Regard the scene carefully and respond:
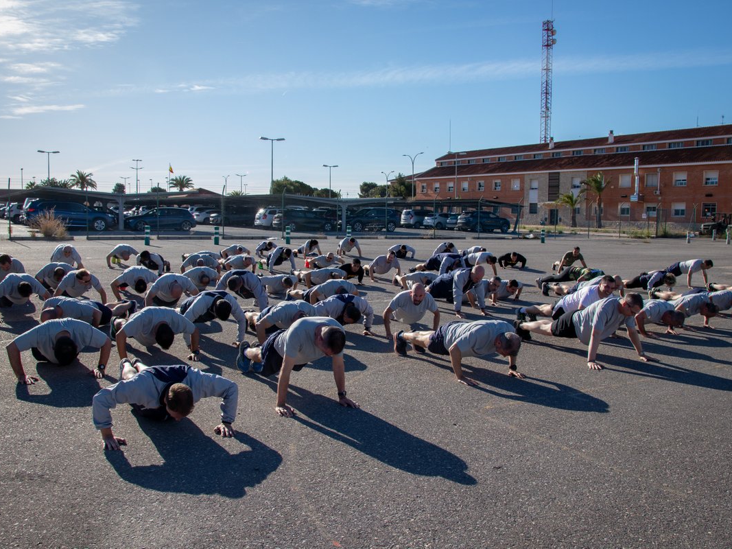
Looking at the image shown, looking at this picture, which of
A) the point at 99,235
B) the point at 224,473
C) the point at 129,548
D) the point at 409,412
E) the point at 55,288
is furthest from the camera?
the point at 99,235

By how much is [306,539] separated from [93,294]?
32.6ft

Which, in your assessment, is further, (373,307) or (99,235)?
(99,235)

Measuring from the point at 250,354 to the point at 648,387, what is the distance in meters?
4.56

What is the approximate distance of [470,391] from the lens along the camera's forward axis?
6742mm

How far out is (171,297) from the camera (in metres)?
9.45

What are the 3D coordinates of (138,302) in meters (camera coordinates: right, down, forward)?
(-4.29, 0.52, 11.59)

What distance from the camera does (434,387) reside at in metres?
6.86

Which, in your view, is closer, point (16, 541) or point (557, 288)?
point (16, 541)

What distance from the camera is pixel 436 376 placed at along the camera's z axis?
7285 mm

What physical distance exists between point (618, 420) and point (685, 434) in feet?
1.90

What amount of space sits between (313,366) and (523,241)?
28476mm

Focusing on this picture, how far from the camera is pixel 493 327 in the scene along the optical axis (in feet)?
23.1

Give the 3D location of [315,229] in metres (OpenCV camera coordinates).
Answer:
(-3.30, -2.92, 40.05)

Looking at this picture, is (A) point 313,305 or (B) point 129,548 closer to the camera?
(B) point 129,548

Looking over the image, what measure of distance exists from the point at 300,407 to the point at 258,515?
208 centimetres

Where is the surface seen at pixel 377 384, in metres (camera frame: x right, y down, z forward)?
(0.13, 1.24, 6.93)

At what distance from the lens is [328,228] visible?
4016 cm

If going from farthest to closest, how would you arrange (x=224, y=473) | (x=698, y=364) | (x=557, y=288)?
(x=557, y=288) > (x=698, y=364) > (x=224, y=473)

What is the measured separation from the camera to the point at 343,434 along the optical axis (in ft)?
17.9

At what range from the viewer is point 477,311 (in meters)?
11.6

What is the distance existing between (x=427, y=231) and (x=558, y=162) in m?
29.6

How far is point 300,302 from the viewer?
7.94m
